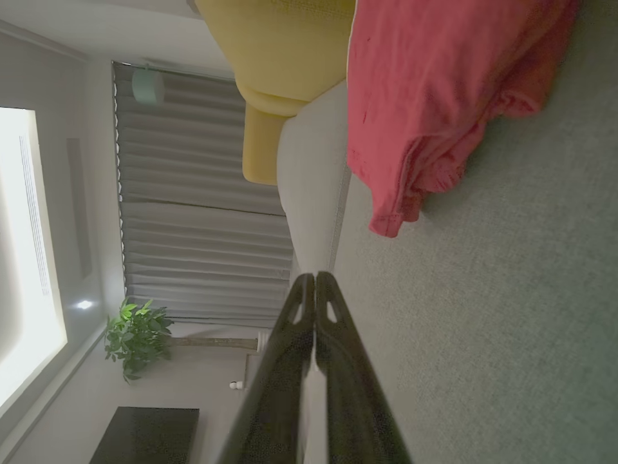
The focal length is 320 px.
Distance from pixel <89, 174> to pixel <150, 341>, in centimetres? It comes to 194.9 centimetres.
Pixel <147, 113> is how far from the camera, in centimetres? About 351.5 centimetres.
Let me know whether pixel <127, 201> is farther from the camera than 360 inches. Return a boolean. False
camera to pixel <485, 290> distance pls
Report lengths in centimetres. Somewhere near 16.1 centimetres.
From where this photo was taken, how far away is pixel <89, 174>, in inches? About 137.1 inches.
